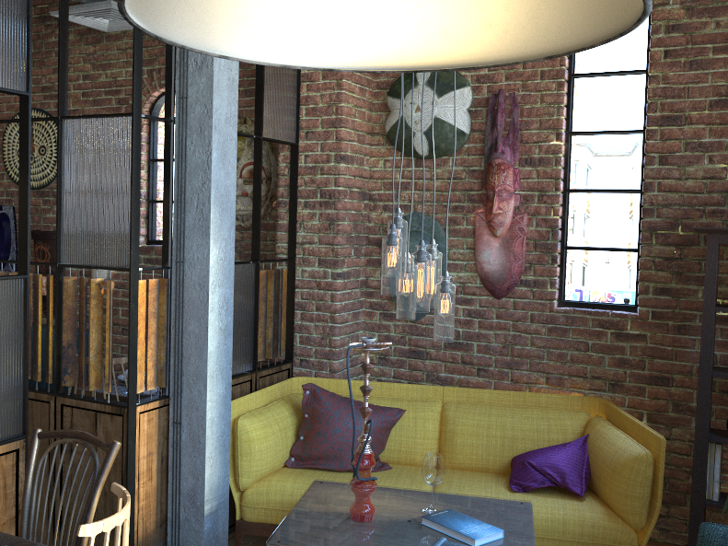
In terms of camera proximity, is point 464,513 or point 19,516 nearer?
point 19,516

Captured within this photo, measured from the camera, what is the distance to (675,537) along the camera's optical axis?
4247mm

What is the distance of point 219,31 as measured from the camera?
100cm

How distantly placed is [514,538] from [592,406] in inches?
58.9

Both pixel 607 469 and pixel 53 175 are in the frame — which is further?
pixel 53 175

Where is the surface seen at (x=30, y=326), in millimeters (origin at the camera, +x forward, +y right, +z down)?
(3728, -1566, 252)

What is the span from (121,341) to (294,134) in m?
2.17

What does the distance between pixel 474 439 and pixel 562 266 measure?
106cm

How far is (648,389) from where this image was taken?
4267 mm

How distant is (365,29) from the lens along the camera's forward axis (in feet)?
3.58

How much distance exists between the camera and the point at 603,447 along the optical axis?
391cm

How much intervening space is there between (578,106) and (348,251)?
1486mm

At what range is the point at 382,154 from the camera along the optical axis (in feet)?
15.8

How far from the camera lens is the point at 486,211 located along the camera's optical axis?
14.7 feet

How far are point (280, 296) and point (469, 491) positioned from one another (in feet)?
4.85

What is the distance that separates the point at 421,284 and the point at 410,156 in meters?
1.89

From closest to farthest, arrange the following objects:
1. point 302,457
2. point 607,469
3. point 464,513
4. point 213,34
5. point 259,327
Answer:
point 213,34 → point 464,513 → point 607,469 → point 302,457 → point 259,327

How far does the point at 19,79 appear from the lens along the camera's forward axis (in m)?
2.84

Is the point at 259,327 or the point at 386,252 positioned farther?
the point at 259,327

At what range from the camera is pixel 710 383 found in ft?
12.5

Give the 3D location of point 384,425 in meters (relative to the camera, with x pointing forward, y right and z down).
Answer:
(4.20, 0.10, 0.79)

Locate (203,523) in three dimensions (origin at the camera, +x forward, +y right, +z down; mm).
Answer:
(3633, -719, 1127)

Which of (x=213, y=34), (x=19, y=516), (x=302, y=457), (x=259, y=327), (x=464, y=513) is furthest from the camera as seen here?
(x=259, y=327)
